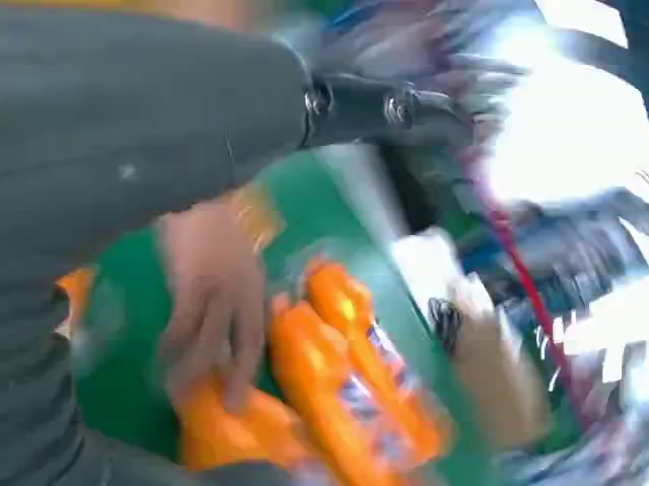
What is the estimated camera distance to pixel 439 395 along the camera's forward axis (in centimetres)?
77.8

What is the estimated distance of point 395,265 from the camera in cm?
89.7

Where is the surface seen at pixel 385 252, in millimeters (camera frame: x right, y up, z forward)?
(127, -20, 878)

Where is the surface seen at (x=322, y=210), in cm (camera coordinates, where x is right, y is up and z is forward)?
(0.0, 5.3, 70.4)

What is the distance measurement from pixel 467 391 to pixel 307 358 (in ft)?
2.007

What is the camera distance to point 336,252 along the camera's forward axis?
2.210 ft

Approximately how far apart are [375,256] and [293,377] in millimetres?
438

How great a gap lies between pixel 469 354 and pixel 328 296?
526mm

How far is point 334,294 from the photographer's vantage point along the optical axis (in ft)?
1.618

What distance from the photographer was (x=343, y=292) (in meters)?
0.500

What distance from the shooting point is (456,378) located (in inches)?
35.18

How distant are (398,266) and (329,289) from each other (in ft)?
1.423

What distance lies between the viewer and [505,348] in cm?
86.6

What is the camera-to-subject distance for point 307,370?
1.320 ft

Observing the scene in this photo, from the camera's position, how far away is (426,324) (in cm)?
89.4

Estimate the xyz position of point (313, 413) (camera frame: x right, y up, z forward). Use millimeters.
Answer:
(-9, -157, 399)
